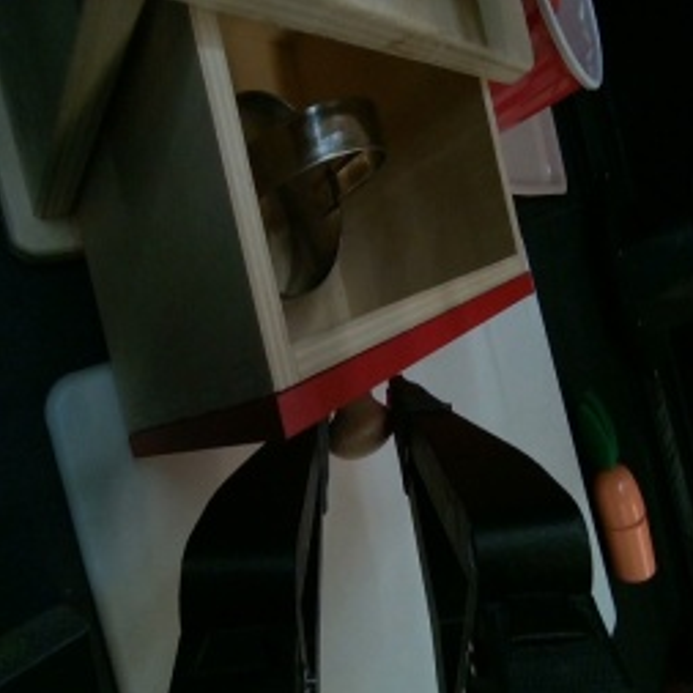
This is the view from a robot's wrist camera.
**Question:** Estimate the camera's range to the point at (108, 494). Roughly is fine.
**Answer:** 14 centimetres.

**Question:** Estimate the camera's range to the point at (245, 299). Roughly is fine.
**Answer:** 8 centimetres.

**Question:** Estimate the camera's range to the point at (187, 152). Roughly is fine.
**Answer:** 9 centimetres.

**Question:** Estimate the camera's range to the point at (324, 439). Roughly is fine.
**Answer:** 12 centimetres.

